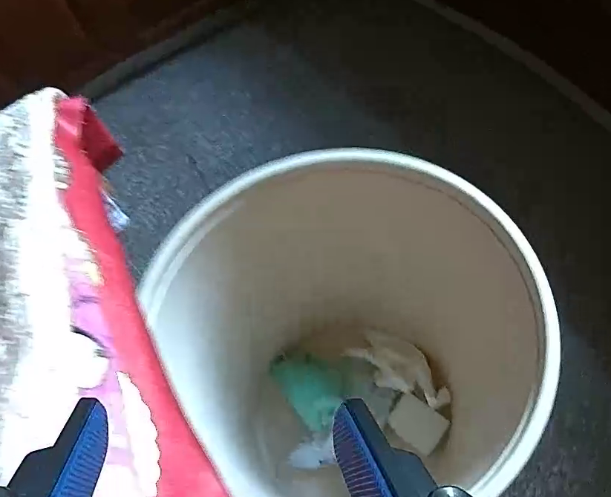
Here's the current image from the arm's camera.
Compute the depth of the point at (427, 326) in camera coordinates. (in centimetres) Reply in plain English. -> Relative to the camera, the point at (427, 326) sits at a depth of 43 centimetres.
please estimate depth for the point at (370, 21)
(in centimetres) Reply in plain English. -> The camera depth at the point at (370, 21) is 124 centimetres.
Estimate the camera's range to the point at (466, 175). (in centimetres) Reply in plain English. -> From the lens, the point at (466, 175) is about 89 centimetres away.
I need the actual distance from the point at (370, 21) to the point at (168, 300), not the on-screen one. (in centimetres) Reply in plain English. -> As the crow flies, the point at (370, 21) to the point at (168, 300) is 121 centimetres.
Estimate the true distance between the point at (128, 427) and the point at (121, 33). (in centimetres) Reply in plain English. -> The estimated distance from the point at (121, 33) to the point at (128, 427) is 132 centimetres.
How far do you reckon the point at (247, 24) is from the point at (466, 175) in centimetres? Reply in plain English. -> The straight-line distance between the point at (247, 24) and the point at (466, 175) is 88 centimetres.
